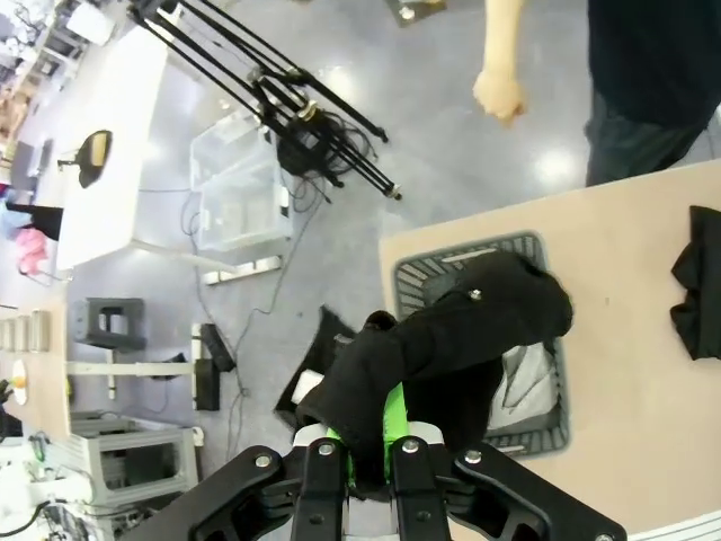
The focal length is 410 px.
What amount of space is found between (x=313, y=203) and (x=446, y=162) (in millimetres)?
651

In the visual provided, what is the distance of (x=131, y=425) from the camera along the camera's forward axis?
205.7 centimetres

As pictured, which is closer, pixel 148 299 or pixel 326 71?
pixel 326 71

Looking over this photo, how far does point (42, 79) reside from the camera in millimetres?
4482

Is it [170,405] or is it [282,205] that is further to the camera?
[170,405]

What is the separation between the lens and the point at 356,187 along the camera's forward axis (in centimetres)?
181.5

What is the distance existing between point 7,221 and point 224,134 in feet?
6.83

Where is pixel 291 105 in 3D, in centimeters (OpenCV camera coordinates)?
(-20.9, -51.4, 117.3)

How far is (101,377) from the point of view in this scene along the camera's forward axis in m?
2.55

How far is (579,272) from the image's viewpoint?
58.8cm

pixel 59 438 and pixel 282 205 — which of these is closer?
pixel 59 438

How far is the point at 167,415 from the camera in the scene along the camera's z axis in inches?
84.94

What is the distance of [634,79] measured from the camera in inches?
21.17

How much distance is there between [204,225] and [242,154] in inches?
17.37

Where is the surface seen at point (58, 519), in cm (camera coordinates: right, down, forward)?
(-155.3, 126.9, 139.4)

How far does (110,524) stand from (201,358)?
998 mm

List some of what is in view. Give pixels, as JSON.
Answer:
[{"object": "black garment", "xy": [451, 334]}]

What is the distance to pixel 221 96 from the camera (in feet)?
7.95
